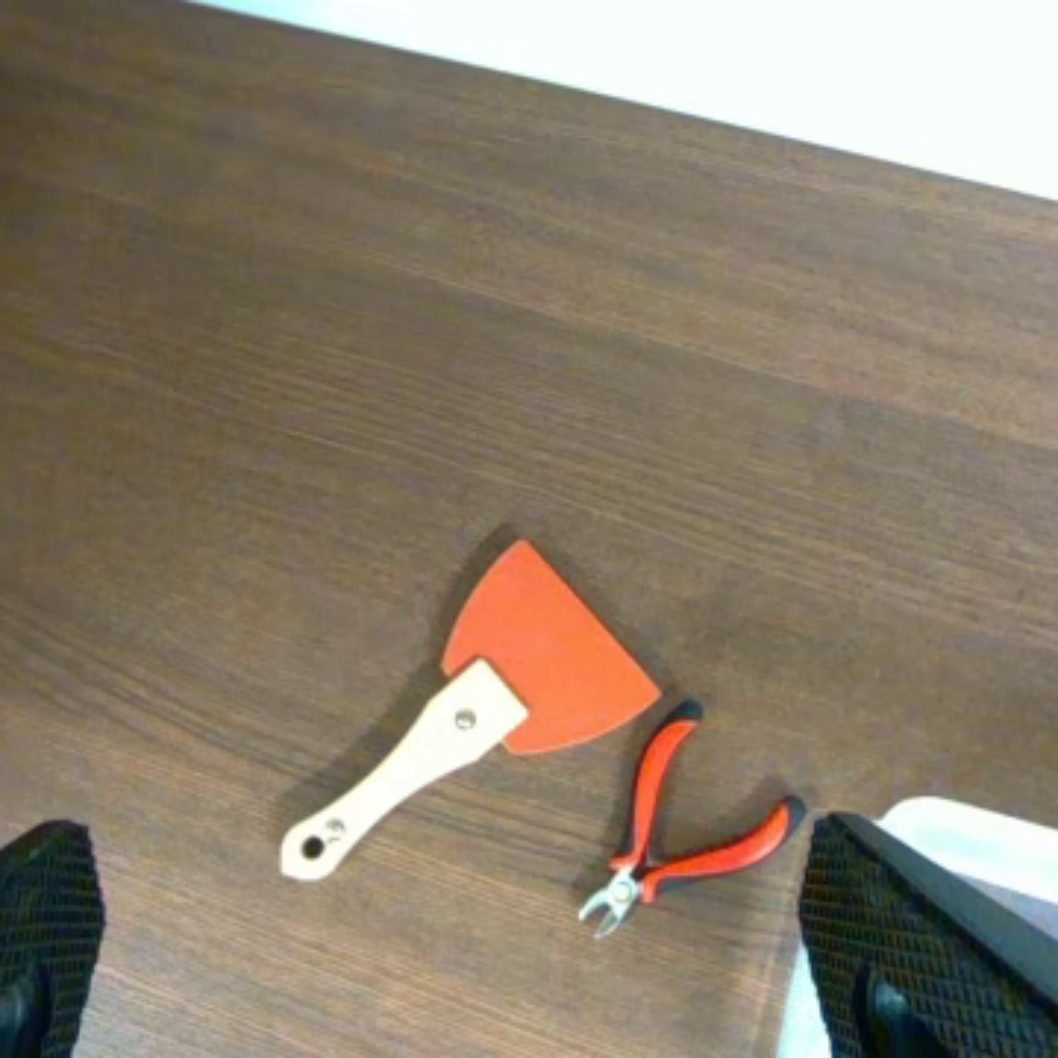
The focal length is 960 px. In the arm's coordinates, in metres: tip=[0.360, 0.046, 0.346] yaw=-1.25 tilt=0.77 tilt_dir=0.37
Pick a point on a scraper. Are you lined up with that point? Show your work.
Scraper: pixel (551, 686)
Where the gripper would land if lowered straight down: (494, 851)
Gap right in the image ≈ 0.027 m
Gap up in the image ≈ 0.074 m
Image right, in the arm's axes = (cos(yaw), sin(yaw)) = (cos(-1.25), sin(-1.25)) = (0.315, -0.949)
Image up, in the arm's axes = (-sin(yaw), cos(yaw)) = (0.949, 0.315)
Move = gap right * image right + gap up * image up = 0.027 * (0.315, -0.949) + 0.074 * (0.949, 0.315) = (0.079, -0.002) m
Target = tip + move = (0.360, 0.046) + (0.079, -0.002) = (0.439, 0.044) m
Distance to move = sqrt(0.079^2 + (-0.002)^2) = 0.079 m
Lined up (within 0.02 m)? 0.079 >= 0.02, so no
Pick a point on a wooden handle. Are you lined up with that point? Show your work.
Wooden handle: pixel (471, 715)
Where the gripper would land if lowered straight down: (494, 851)
Gap right in the image ≈ -0.010 m
Gap up in the image ≈ 0.060 m
Image right, in the arm's axes = (cos(yaw), sin(yaw)) = (cos(-1.25), sin(-1.25)) = (0.315, -0.949)
Image up, in the arm's axes = (-sin(yaw), cos(yaw)) = (0.949, 0.315)
Move = gap right * image right + gap up * image up = -0.010 * (0.315, -0.949) + 0.060 * (0.949, 0.315) = (0.054, 0.028) m
Target = tip + move = (0.360, 0.046) + (0.054, 0.028) = (0.414, 0.074) m
Distance to move = sqrt(0.054^2 + 0.028^2) = 0.061 m
Lined up (within 0.02 m)? 0.061 >= 0.02, so no
